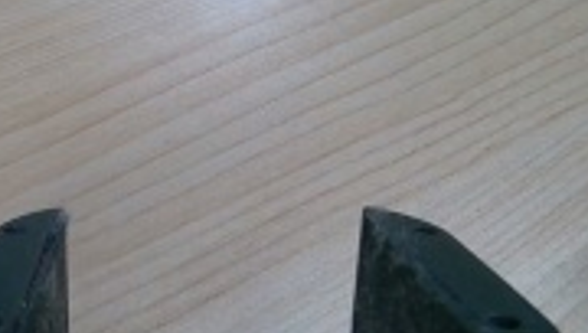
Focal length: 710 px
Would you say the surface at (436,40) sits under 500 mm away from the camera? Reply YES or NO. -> YES.
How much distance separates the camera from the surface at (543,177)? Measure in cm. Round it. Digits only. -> 20
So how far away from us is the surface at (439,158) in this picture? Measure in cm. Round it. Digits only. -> 20
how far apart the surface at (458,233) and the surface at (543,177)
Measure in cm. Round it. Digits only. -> 3
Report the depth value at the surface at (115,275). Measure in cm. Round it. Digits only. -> 16
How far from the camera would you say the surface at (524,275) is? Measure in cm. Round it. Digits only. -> 18
